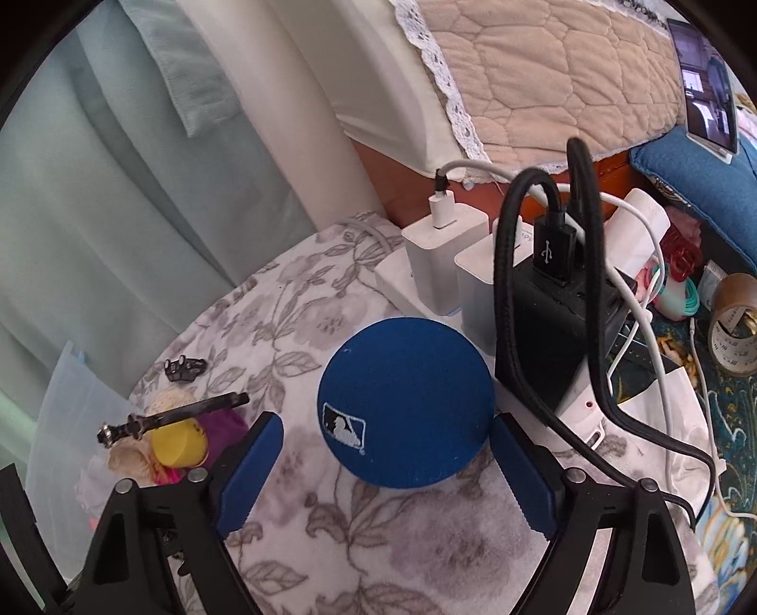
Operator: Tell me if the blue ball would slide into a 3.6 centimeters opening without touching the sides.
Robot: No.
